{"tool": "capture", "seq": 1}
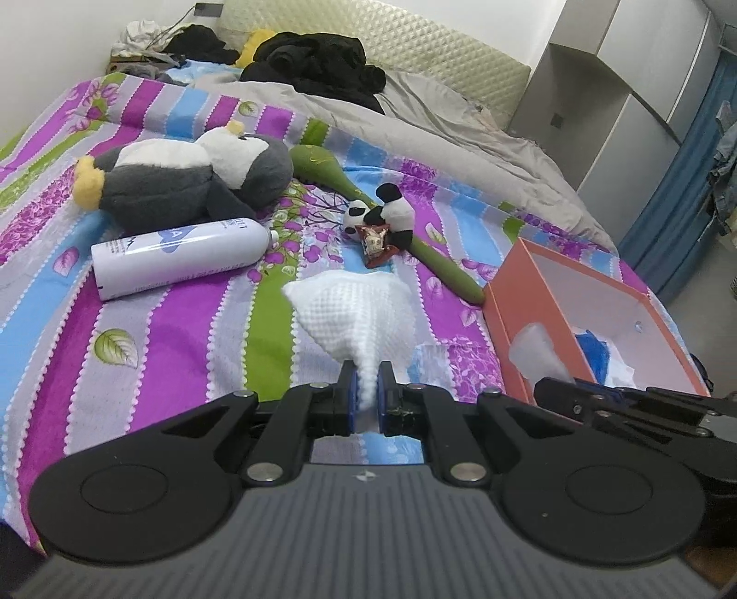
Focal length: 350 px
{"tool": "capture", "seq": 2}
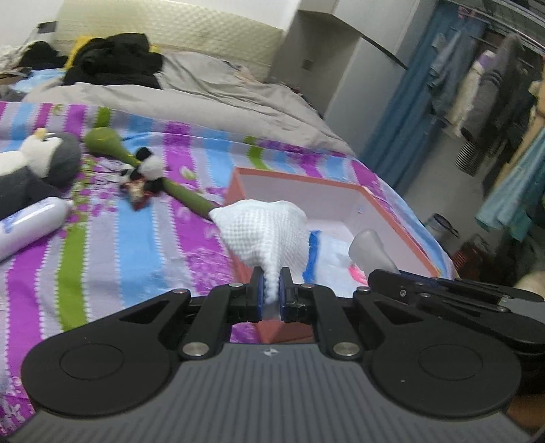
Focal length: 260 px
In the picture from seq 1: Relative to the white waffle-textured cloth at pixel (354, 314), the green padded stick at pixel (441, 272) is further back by 34.7cm.
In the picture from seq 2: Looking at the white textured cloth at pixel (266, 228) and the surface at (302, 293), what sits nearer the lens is the surface at (302, 293).
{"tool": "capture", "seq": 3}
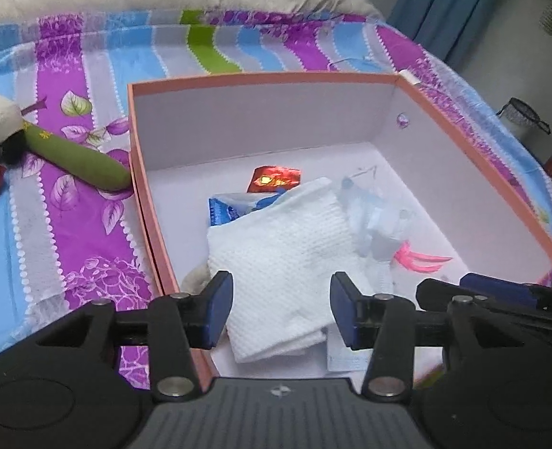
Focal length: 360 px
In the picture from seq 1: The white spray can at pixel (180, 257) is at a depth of 33.2cm.
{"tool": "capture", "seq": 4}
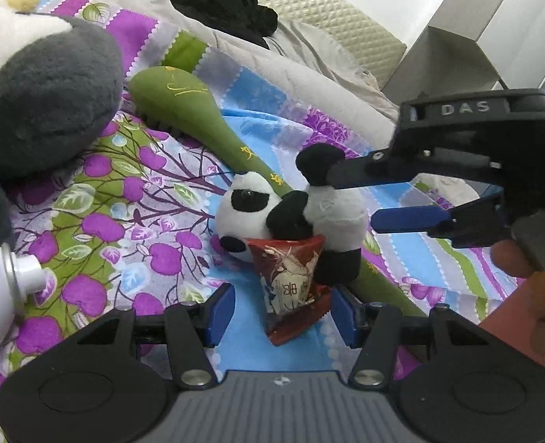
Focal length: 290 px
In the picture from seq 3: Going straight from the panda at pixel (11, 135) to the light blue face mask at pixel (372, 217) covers 40.3cm.
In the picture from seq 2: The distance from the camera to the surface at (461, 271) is 138.9cm.
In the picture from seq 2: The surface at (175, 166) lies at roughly 60.5cm from the camera.
